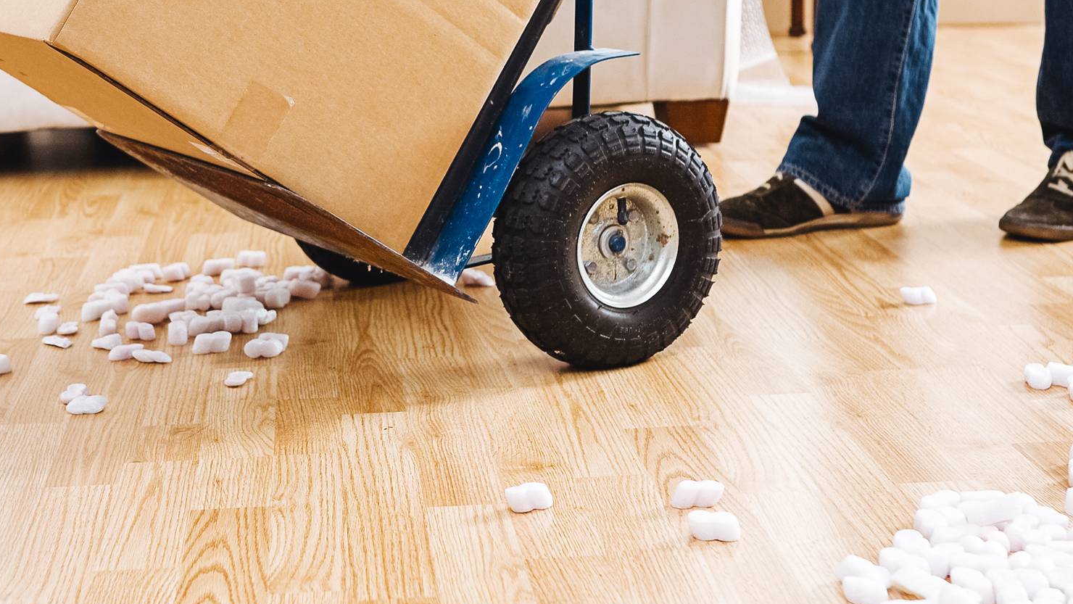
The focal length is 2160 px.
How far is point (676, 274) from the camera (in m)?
2.480
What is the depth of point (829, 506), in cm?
216.4
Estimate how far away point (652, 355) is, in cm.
250.4
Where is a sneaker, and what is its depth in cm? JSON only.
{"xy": [790, 211], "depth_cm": 300.9}
